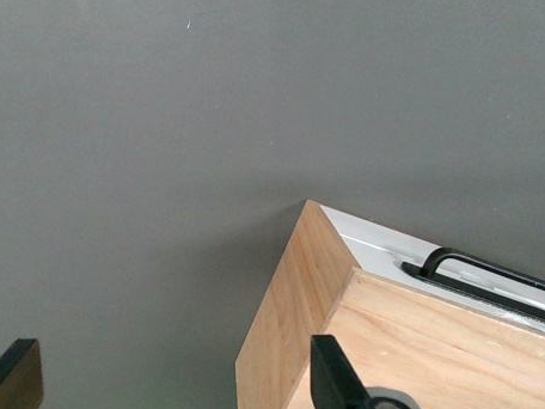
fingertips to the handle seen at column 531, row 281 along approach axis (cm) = 26.6
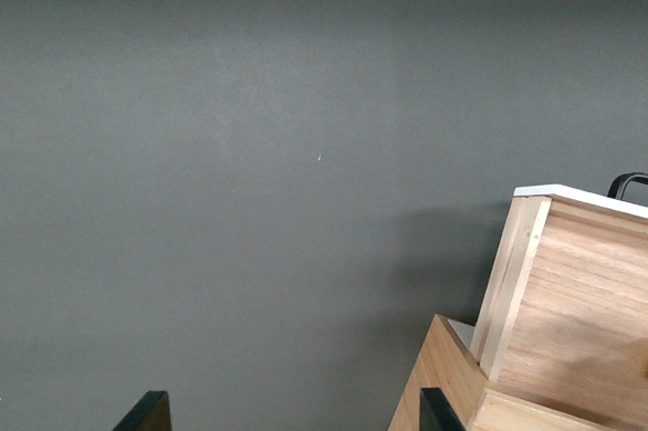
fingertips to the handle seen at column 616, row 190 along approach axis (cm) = 24.3
